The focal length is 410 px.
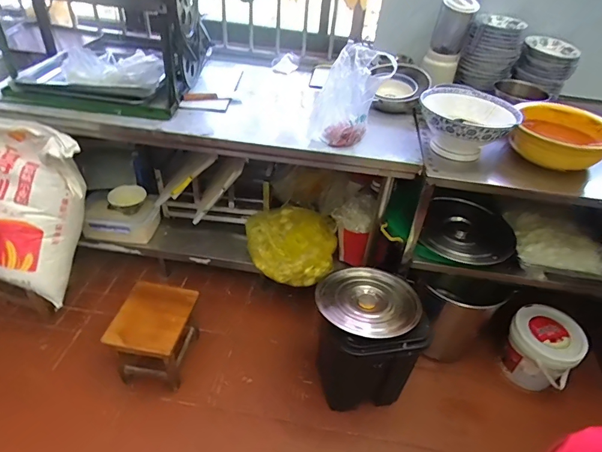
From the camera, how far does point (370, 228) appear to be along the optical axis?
1469mm

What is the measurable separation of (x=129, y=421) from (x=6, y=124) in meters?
1.01

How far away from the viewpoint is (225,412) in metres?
1.32

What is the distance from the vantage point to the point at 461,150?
1.22 meters

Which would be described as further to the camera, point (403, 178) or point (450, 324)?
point (450, 324)

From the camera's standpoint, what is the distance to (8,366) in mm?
1386

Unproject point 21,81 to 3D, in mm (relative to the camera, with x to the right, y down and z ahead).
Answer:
(-914, -472, 1330)

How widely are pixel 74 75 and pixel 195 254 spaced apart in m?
0.76

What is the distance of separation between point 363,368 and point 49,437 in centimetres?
98.9

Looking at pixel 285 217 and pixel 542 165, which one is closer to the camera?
pixel 542 165

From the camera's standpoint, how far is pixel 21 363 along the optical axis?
140.2cm

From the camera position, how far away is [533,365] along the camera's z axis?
4.787 ft

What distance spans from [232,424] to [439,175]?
0.99 m

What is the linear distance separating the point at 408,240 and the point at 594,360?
81.0 centimetres

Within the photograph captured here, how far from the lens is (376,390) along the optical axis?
1.34 m

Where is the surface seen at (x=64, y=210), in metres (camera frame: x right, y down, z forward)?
(-0.783, -0.051, 1.348)

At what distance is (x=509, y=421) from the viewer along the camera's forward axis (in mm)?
1409

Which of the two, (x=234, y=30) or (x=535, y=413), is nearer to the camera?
(x=535, y=413)

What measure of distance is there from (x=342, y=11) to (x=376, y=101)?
44.6 centimetres

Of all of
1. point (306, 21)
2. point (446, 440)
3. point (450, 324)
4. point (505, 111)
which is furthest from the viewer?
point (450, 324)

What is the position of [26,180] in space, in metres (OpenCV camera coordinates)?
(-0.857, -0.143, 1.271)

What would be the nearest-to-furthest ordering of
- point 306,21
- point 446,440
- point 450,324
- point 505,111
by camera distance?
point 505,111 → point 446,440 → point 306,21 → point 450,324

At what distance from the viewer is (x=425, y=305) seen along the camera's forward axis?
1778mm
